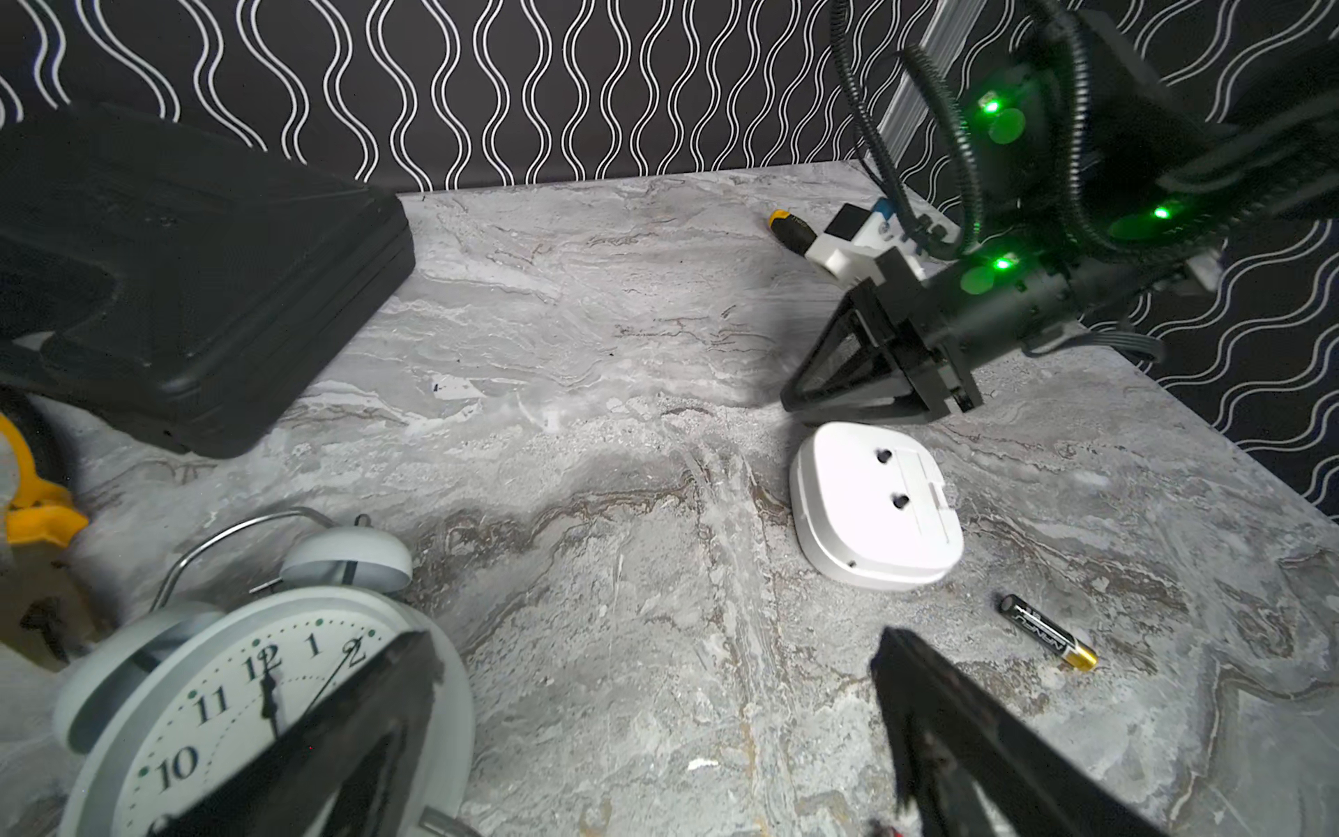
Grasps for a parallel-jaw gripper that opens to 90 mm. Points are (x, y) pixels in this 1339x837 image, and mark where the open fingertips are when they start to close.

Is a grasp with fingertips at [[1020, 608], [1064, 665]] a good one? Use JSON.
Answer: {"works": false, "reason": "too_narrow"}

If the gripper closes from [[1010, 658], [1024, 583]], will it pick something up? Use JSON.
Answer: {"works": true}

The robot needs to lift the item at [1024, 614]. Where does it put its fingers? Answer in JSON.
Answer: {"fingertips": [[978, 587], [1110, 687]]}

